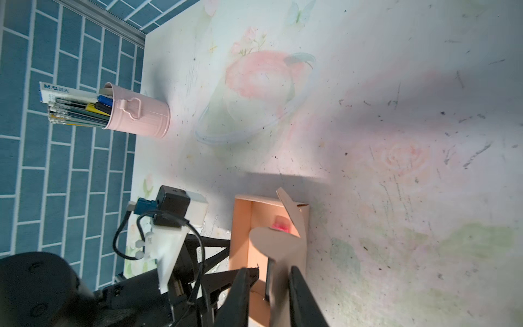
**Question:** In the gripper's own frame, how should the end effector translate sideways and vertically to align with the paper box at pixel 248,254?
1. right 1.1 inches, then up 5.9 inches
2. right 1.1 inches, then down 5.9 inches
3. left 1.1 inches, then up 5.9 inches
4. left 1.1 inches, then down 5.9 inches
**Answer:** 4. left 1.1 inches, then down 5.9 inches

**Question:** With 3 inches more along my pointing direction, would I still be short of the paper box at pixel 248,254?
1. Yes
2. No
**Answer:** 1. Yes

